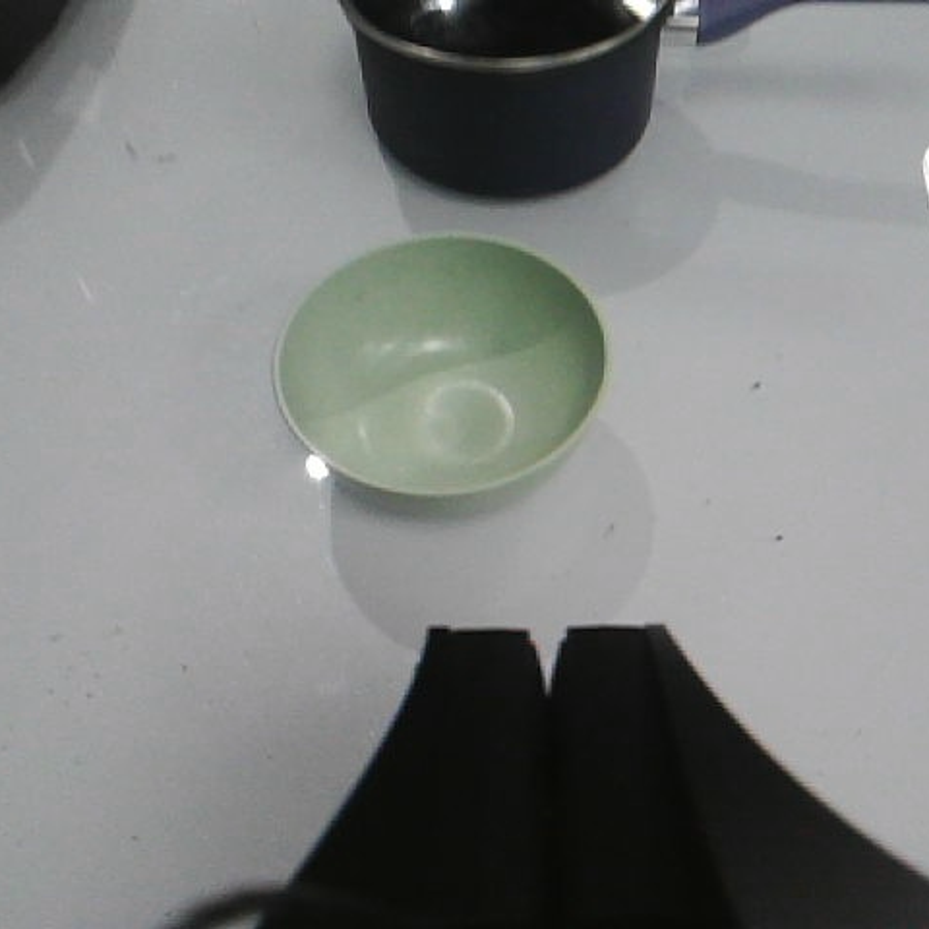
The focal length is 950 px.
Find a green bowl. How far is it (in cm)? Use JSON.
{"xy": [440, 368], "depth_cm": 45.6}
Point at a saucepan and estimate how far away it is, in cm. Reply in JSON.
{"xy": [500, 97], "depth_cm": 45.4}
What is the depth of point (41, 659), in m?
0.372
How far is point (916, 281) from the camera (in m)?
0.486
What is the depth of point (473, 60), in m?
0.440
